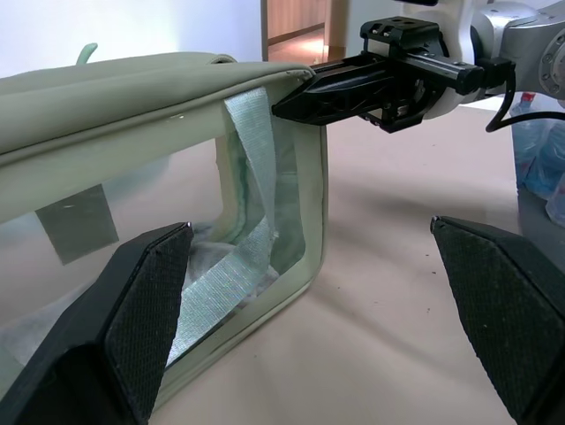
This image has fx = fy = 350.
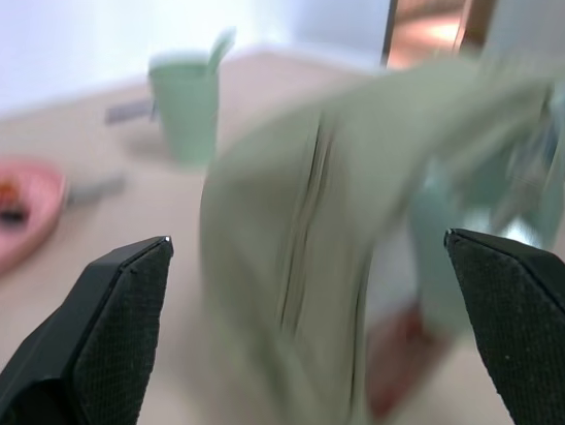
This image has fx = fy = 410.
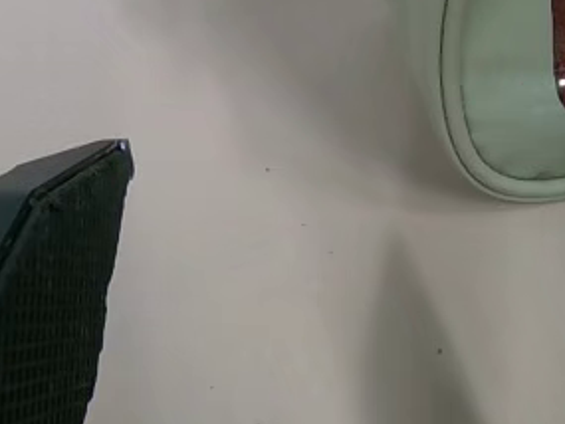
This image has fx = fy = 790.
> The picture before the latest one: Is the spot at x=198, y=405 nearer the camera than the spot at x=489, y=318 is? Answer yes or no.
No.
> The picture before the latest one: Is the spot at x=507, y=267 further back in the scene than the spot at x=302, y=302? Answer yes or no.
No.
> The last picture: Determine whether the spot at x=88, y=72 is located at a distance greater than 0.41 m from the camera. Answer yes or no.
No.
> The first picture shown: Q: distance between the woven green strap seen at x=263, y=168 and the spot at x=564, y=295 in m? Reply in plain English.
Around 0.132 m.
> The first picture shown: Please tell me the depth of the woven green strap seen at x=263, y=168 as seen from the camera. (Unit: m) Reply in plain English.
Maybe 0.173 m.
